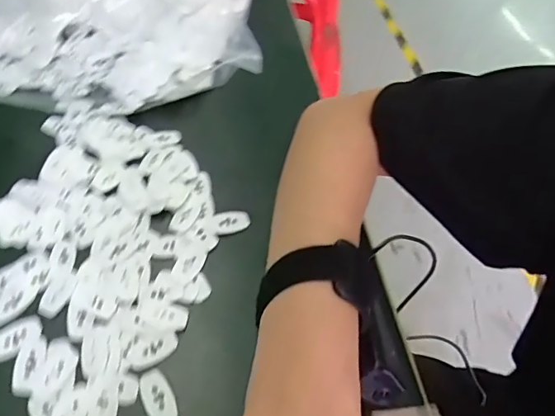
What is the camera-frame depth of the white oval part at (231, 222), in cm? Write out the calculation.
Edges: (214, 225), (250, 219)
True size across the view: about 2.7 cm
Size in pixels = sqrt((250 - 214)^2 + (225 - 219)^2) = 36 px
Focal length: about 470 px
Depth = focal length * true size / size in pixels = 470 * 2.7 / 36 = 35.2 cm
